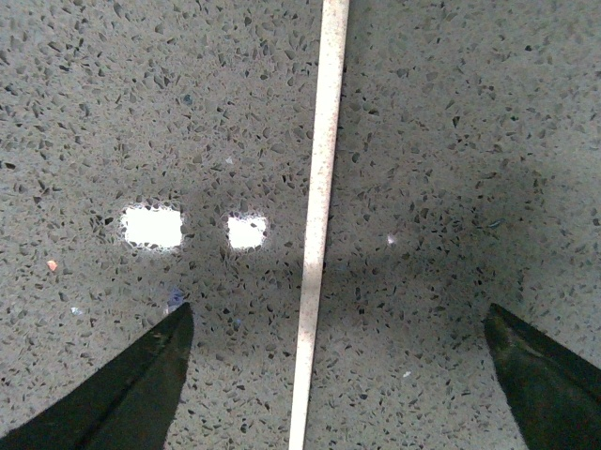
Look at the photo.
In the real scene, the spot at (460, 132) and the chopstick at (319, 188) are separated by 2 inches, point to point.
The spot at (30, 127) appears at a camera distance of 5 inches.
Measured from the camera, the farther of the spot at (374, 123) and the spot at (503, 375) is the spot at (374, 123).
